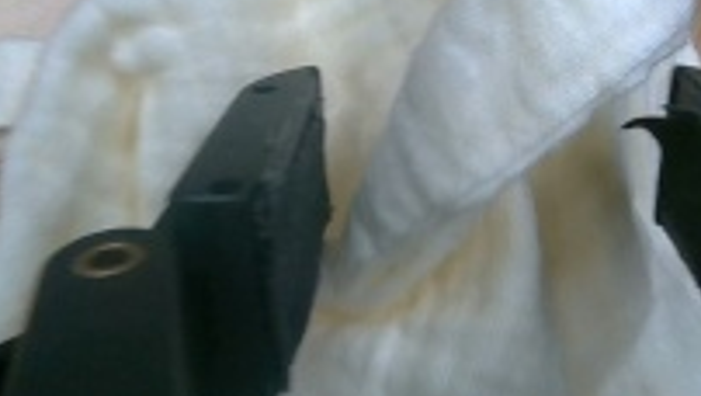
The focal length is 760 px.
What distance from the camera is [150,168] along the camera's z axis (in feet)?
0.36

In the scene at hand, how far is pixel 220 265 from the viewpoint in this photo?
7.4cm

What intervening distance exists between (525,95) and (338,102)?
39 mm

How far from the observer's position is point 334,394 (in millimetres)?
101

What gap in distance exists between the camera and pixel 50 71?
0.11 meters

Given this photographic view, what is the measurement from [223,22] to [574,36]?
58 millimetres

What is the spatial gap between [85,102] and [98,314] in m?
0.05

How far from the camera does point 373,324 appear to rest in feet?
0.34

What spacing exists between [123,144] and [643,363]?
7.8 centimetres

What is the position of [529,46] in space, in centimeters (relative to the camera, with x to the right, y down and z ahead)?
(2.0, -1.7, 8.1)

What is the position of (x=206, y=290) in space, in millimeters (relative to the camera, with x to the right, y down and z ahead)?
(-13, 9, 75)

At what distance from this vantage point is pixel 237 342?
0.07 meters

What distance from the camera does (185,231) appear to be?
0.07m

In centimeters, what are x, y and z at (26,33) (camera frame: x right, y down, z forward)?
(-5.5, -2.9, 13.5)

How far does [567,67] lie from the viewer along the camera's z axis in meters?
0.08

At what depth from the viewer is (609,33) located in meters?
0.08
